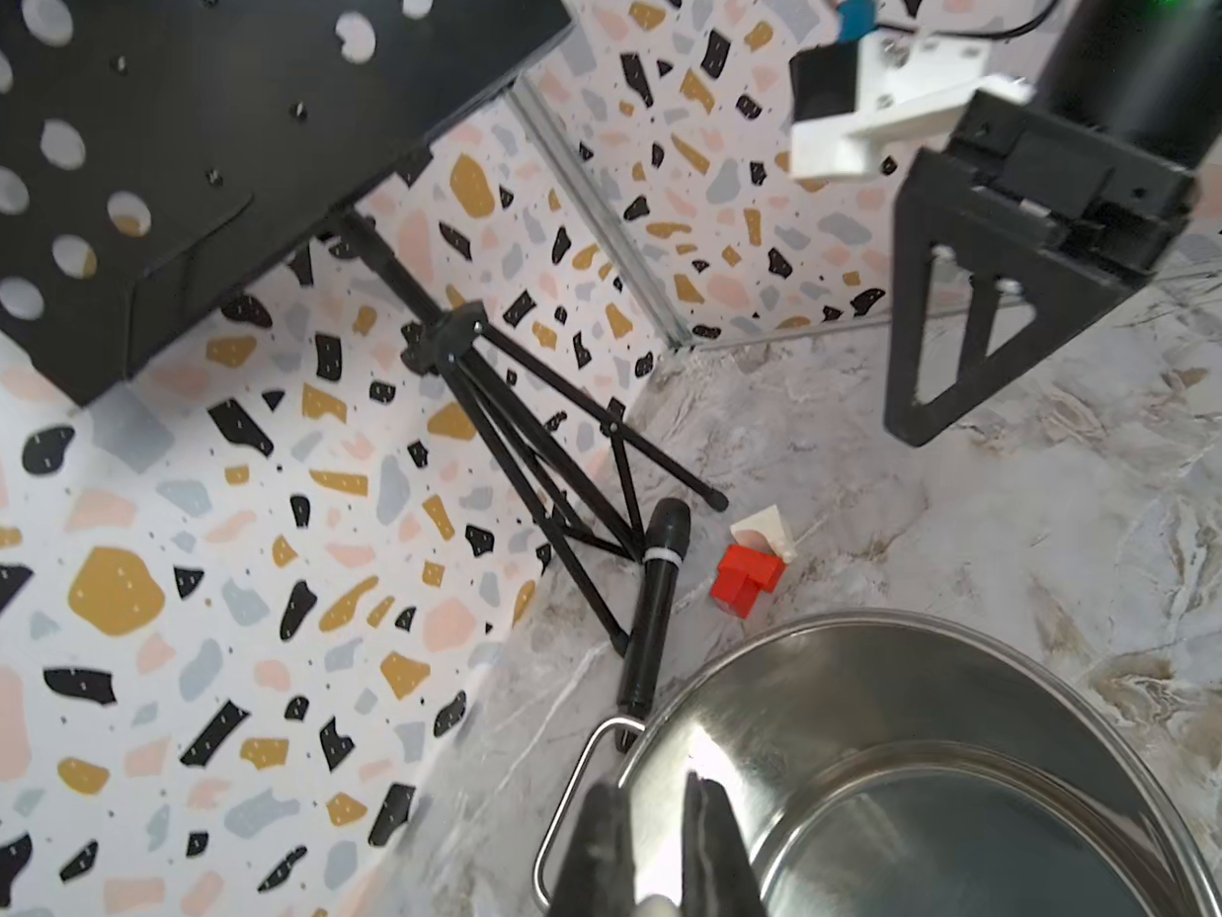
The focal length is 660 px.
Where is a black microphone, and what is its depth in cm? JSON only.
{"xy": [668, 533], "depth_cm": 65.2}
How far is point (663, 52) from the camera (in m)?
0.71
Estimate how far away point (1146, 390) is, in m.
0.52
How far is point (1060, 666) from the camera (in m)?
0.43
